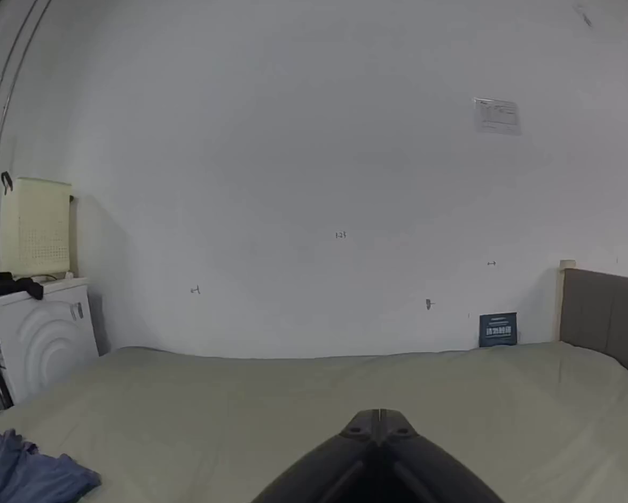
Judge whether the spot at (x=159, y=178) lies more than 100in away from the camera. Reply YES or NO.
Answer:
NO
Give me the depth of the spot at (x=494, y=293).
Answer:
41.4in
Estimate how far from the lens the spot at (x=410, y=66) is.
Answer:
43.1in
